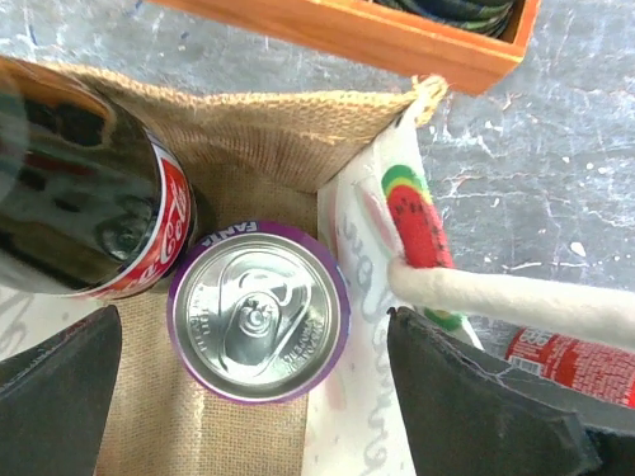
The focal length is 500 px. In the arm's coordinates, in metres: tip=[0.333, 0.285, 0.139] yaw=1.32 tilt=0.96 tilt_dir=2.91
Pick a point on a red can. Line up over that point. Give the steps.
Red can: at (584, 362)
Where the gripper would land: (253, 322)
Gap right in the image ~ 0.135 m
Gap up in the image ~ -0.018 m
Image right, in the arm's axes = (cos(yaw), sin(yaw)) = (cos(1.32), sin(1.32)) = (0.248, 0.969)
Image up, in the arm's axes = (-sin(yaw), cos(yaw)) = (-0.969, 0.248)
Move = gap right * image right + gap up * image up = 0.135 * (0.248, 0.969) + (-0.018) * (-0.969, 0.248) = (0.051, 0.126) m
Target = tip + move = (0.333, 0.285) + (0.051, 0.126) = (0.384, 0.411) m
Distance to move = sqrt(0.051**2 + 0.126**2) = 0.136 m
Lined up already (within 0.02 m)? 0.136 >= 0.02, so no
